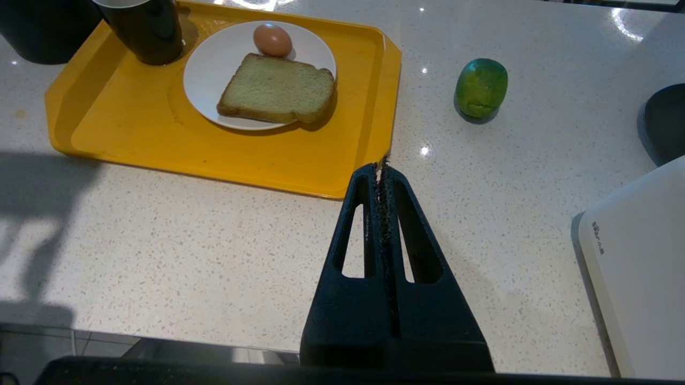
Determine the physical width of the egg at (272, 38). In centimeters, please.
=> 5.7 centimeters
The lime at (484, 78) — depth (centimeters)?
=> 41.7 centimeters
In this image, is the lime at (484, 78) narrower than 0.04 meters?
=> Nope
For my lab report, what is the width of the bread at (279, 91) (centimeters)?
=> 13.7 centimeters
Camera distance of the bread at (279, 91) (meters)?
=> 0.431 meters
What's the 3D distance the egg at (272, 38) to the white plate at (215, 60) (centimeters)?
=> 8.7 centimeters
